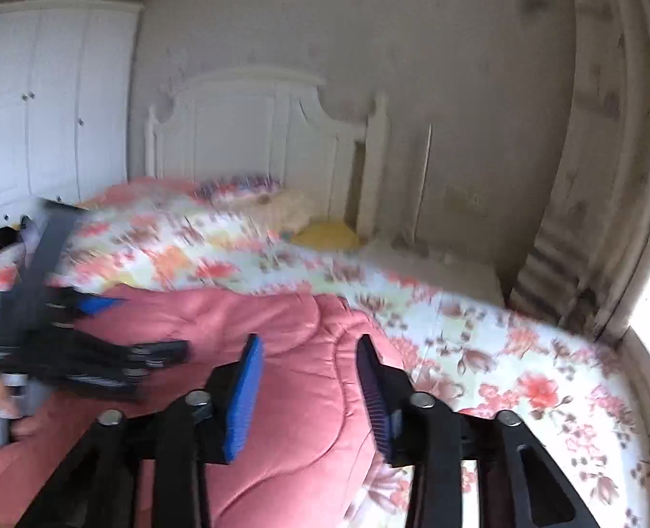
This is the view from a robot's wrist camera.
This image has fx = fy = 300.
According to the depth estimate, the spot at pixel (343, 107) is 1131 millimeters from the camera.
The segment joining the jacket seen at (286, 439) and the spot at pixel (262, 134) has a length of 1391 millimeters.
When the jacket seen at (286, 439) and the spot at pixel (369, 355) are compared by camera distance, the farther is the jacket seen at (286, 439).
